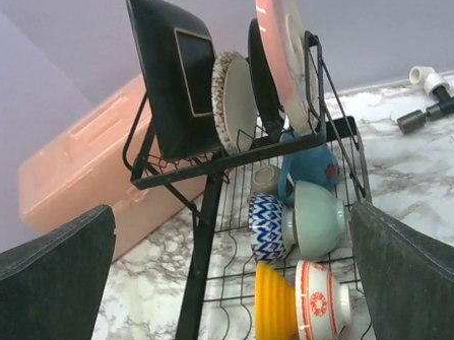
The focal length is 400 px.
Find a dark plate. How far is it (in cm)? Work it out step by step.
Pixel: (174, 42)
Edges: (164, 2), (199, 154)
Size in the image = sqrt((199 - 164)**2 + (154 - 2)**2) = 156 px
True size ~ 18.1 cm
Distance = focal length * true size / size in the image = 400 * 18.1 / 156 = 46.4 cm
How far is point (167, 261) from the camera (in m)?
0.75
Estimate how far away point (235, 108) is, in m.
0.49
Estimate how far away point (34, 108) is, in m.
0.94
